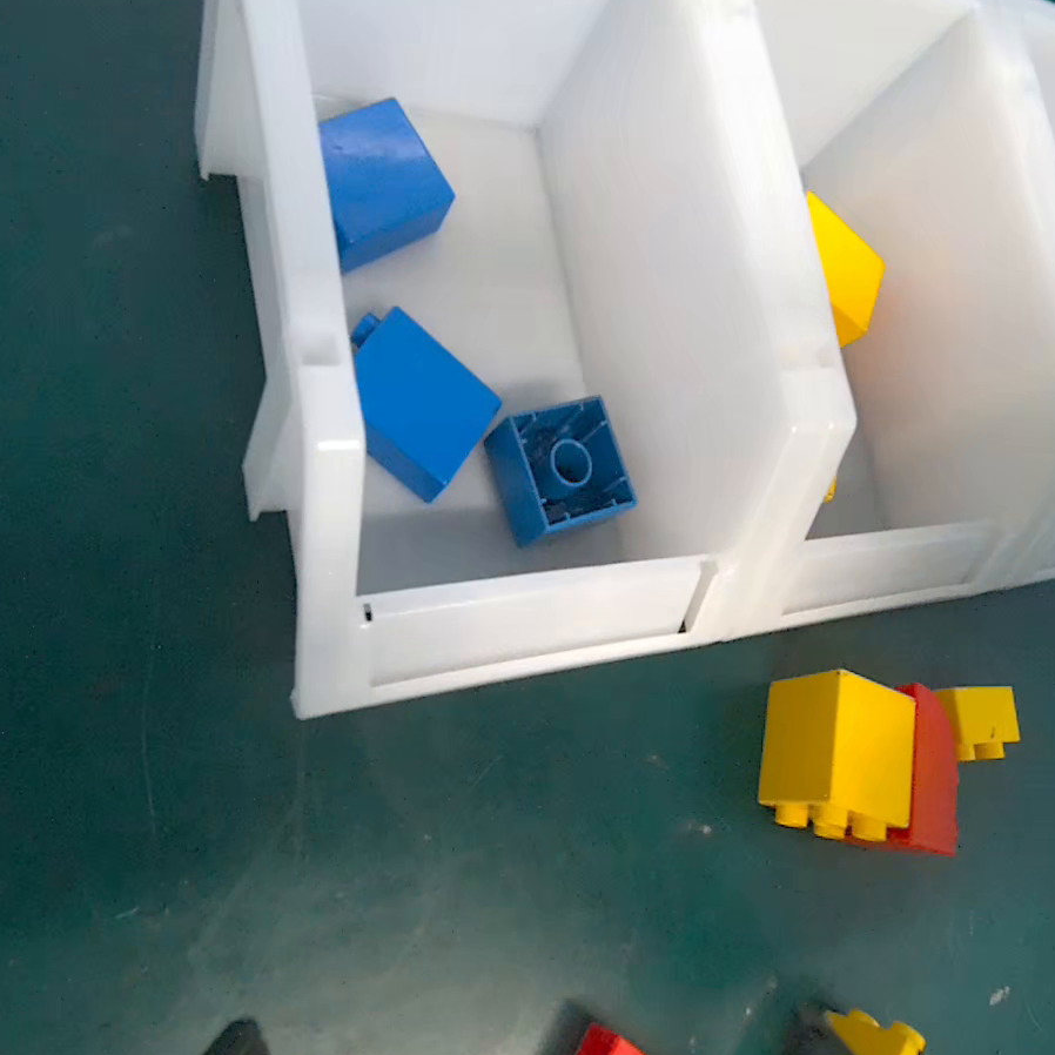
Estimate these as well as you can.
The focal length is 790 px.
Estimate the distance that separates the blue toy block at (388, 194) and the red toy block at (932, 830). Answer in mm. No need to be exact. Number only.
236
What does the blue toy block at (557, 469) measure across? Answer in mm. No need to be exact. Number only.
36
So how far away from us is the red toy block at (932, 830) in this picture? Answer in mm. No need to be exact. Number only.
240
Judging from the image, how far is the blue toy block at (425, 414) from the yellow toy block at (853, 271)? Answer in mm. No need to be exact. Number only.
161
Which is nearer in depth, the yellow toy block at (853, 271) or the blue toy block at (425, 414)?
blue toy block
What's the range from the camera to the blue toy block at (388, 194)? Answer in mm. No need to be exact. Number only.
217
